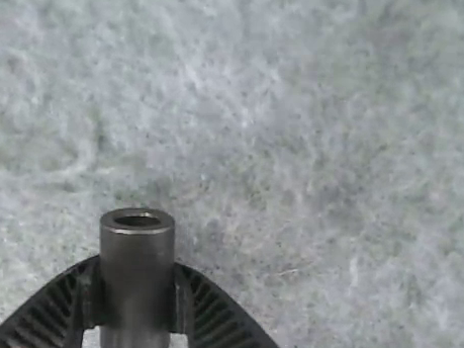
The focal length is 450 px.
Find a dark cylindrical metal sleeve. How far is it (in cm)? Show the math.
Pixel: (136, 236)
Opposite edges: (104, 285), (171, 285)
Size in the image = 171 − 104 = 67 px
Physical size ≈ 1.7 cm
Distance = focal length × physical size ÷ size in the image = 450 × 1.7 ÷ 67 = 11.4 cm
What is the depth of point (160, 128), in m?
0.12
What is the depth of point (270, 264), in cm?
13.3
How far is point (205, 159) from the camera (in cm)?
12.6
